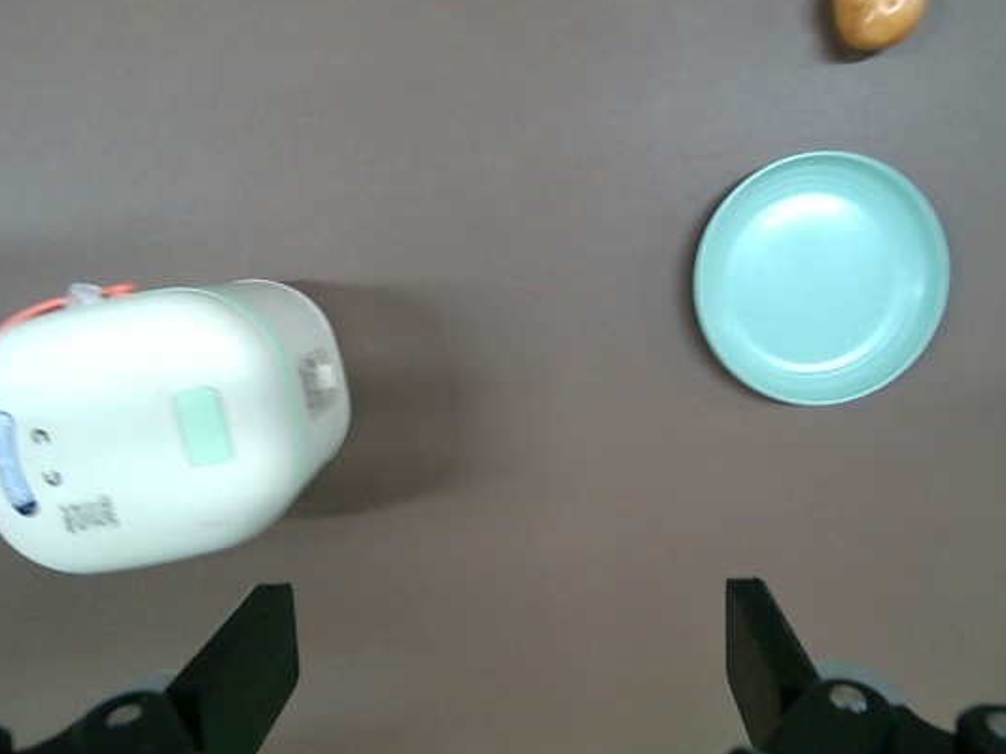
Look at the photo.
Q1. Tell me: right or left, which way does the plate near (823, 265) have to move to be centred across the width of the photo?
A1. left

Q2. Please say whether the plate near (823, 265) is narrow enough for gripper fingers that open to 300 millimetres. (Y/N)
A2. Y

